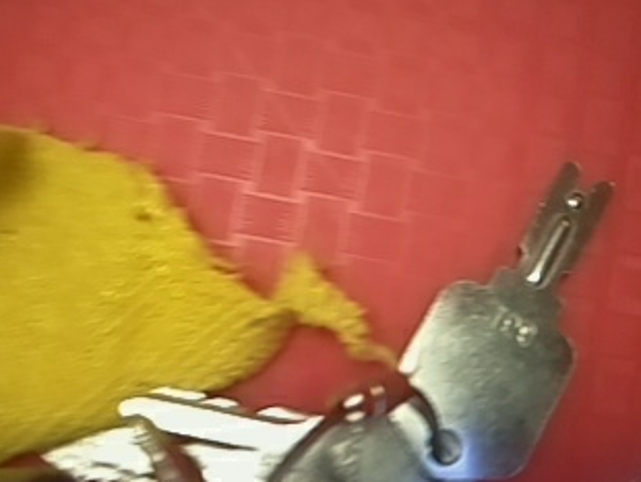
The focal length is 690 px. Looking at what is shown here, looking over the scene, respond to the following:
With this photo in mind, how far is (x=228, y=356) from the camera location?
0.098 m

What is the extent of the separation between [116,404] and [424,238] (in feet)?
0.170

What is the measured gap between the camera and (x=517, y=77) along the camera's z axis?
4.29 inches

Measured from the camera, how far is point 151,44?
0.362 ft

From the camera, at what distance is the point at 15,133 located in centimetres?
10.1

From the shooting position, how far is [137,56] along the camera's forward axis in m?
0.110

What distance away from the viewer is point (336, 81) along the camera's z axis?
10.9cm

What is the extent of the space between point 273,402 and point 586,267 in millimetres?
53

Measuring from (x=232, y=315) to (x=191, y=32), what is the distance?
0.152 feet

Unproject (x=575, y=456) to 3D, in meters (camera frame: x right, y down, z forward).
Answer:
(0.039, 0.033, 0.101)

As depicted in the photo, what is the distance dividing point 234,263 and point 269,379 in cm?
1.8

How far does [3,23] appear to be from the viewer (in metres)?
0.111

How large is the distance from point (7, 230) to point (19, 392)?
0.023 metres

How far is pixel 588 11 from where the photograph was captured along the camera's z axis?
11.0cm

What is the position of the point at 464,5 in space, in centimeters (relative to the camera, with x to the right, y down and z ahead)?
(2.3, -3.8, 11.1)

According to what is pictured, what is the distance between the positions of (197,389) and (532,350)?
50mm

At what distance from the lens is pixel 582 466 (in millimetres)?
101

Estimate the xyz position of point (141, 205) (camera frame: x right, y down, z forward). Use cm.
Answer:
(-2.6, -0.5, 10.0)
